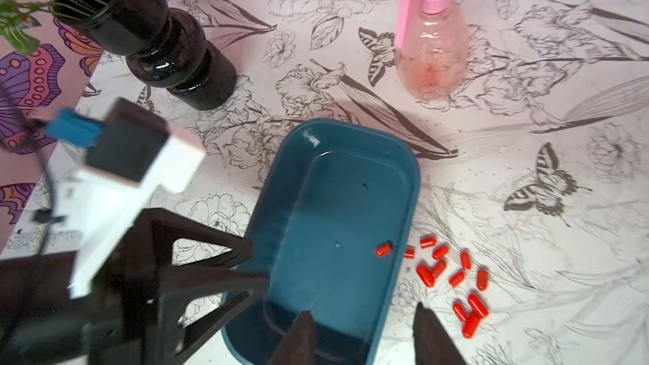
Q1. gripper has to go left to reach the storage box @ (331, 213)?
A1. Yes

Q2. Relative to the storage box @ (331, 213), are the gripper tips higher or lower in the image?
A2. Lower

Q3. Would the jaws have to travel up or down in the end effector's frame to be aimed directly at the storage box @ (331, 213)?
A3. Down

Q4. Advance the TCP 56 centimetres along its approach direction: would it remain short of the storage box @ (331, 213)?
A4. No

